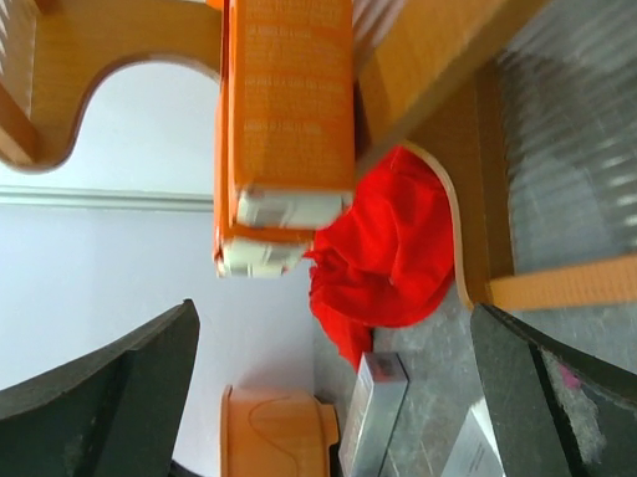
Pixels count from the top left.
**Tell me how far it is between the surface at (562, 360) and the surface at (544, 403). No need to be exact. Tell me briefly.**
Close to 1 cm.

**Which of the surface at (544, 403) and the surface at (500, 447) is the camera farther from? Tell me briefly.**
It's the surface at (500, 447).

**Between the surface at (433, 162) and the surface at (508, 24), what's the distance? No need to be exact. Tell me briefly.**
~24 cm

